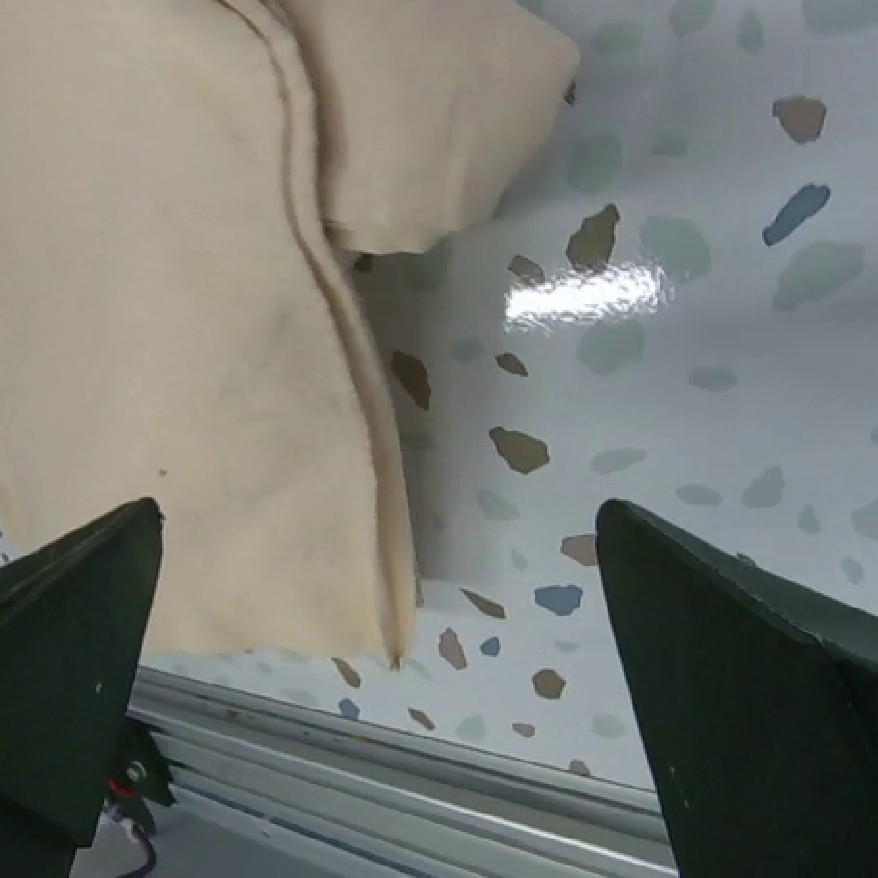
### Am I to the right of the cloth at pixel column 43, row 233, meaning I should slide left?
Yep

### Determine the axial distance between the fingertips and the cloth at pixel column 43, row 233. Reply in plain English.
Along the tool axis, the cloth at pixel column 43, row 233 sits beyond the tool tip by 9.9 centimeters.

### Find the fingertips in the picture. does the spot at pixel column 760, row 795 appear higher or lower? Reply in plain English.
In the picture, the spot at pixel column 760, row 795 appears lower than the fingertips.

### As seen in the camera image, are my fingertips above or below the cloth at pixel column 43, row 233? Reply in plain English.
In the camera image, the fingertips are below the cloth at pixel column 43, row 233.

